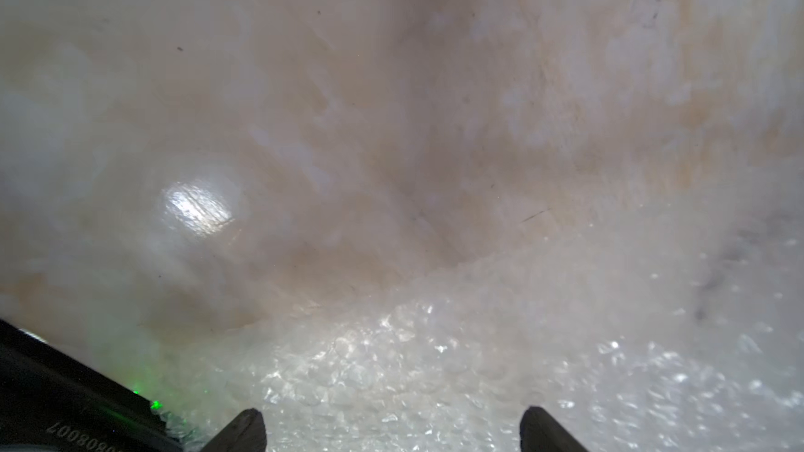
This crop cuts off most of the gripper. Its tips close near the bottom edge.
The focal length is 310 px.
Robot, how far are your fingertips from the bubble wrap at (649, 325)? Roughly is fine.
About 0.15 metres.

